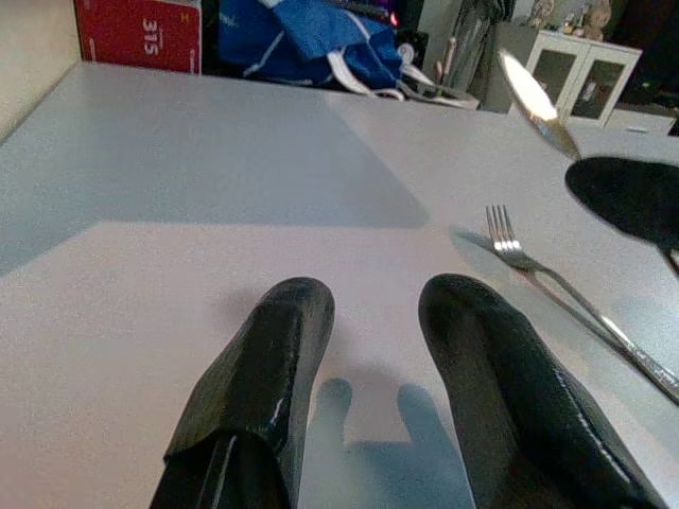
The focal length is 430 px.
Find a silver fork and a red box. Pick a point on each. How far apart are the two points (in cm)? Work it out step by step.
Silver fork: at (507, 248), depth ~ 26.8 cm
Red box: at (154, 34), depth ~ 56.7 cm
Gap across the image ~ 45.4 cm
Depth gap = 56.7 - 26.8 = 29.9 cm
Distance = sqrt(gap across the image**2 + depth gap**2) = sqrt(45.4**2 + 29.9**2) = 54.4 cm
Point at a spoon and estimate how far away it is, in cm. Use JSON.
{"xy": [632, 195], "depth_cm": 16.4}
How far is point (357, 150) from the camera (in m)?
0.406
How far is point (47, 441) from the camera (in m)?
0.123
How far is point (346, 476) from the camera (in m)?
0.124
